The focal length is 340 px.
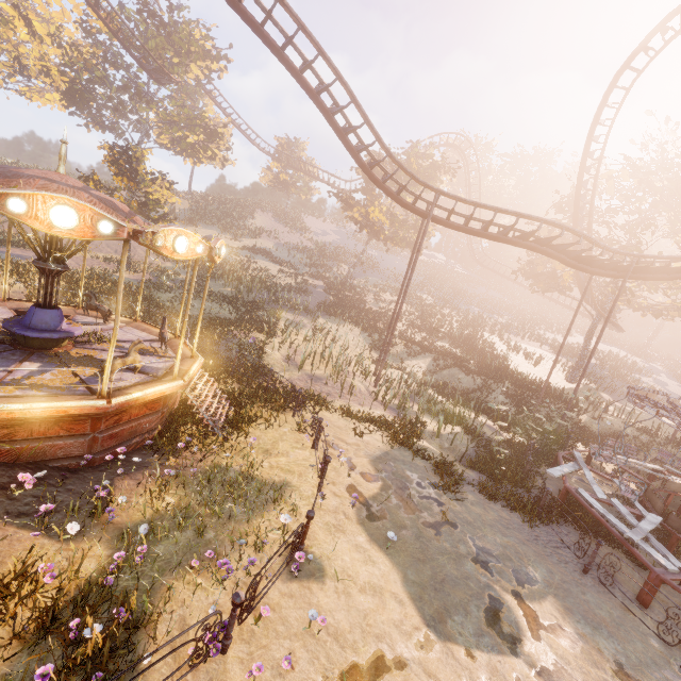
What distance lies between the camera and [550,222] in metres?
14.6

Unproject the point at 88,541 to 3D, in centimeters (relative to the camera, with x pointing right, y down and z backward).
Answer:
(-430, 342, -581)

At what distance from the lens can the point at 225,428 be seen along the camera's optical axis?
9961mm

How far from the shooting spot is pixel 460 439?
562 inches

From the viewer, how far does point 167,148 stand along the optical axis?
3356 centimetres

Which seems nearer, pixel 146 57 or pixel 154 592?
pixel 154 592

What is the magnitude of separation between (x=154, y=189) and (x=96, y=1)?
17399 millimetres

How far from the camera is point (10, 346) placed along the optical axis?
8438mm

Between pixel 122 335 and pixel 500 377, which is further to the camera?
pixel 500 377

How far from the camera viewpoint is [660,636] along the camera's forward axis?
23.2 ft

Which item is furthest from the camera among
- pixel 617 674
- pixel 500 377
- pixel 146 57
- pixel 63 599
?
pixel 146 57

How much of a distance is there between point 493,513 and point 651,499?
5.99 m

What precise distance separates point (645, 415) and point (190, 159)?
53.5 m

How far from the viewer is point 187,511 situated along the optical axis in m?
6.94

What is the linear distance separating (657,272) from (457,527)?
61.8 feet

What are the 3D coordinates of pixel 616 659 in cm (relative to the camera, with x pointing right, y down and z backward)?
(507, 586, -626)

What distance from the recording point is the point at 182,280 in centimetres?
2308

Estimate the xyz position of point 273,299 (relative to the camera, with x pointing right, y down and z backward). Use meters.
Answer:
(-5.10, -3.14, -26.11)

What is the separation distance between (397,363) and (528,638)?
60.3ft

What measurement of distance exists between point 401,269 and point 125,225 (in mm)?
51503

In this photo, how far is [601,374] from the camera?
118 ft

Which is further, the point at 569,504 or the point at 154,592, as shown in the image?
the point at 569,504

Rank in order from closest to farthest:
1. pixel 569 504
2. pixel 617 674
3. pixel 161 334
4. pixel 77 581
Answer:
1. pixel 77 581
2. pixel 617 674
3. pixel 161 334
4. pixel 569 504
